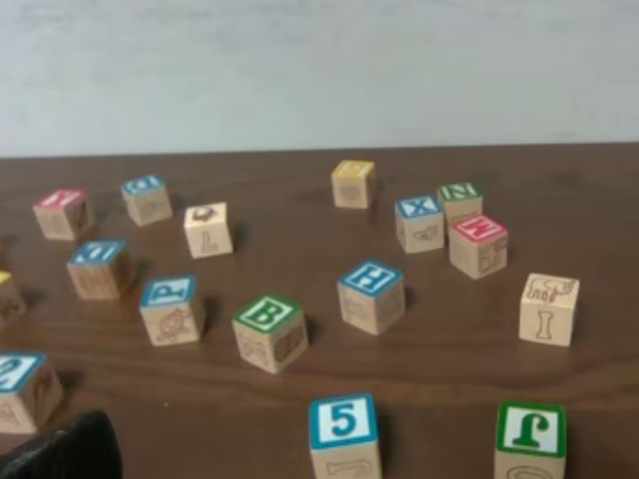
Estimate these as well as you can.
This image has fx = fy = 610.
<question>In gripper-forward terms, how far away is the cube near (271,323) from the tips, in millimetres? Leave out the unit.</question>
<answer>218</answer>
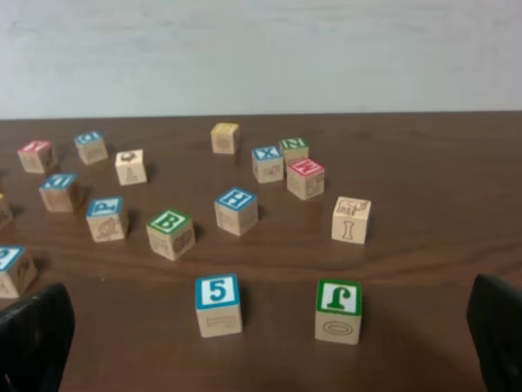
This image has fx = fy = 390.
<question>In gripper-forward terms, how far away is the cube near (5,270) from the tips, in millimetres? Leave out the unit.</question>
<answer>172</answer>
